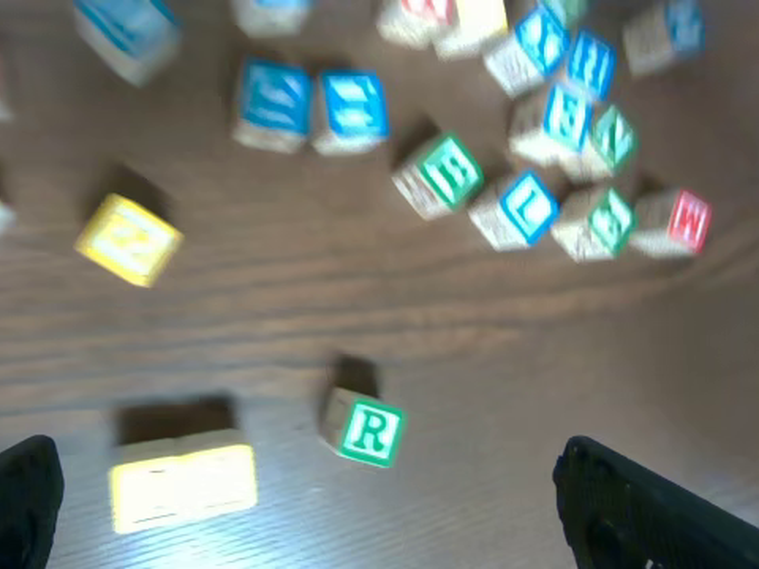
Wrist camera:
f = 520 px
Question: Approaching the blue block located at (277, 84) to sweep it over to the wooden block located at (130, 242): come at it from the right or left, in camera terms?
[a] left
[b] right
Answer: b

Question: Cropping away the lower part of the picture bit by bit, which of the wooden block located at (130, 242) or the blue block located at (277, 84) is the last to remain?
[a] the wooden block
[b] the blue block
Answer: b

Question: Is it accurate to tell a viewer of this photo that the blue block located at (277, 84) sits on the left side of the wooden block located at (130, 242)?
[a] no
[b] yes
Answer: a

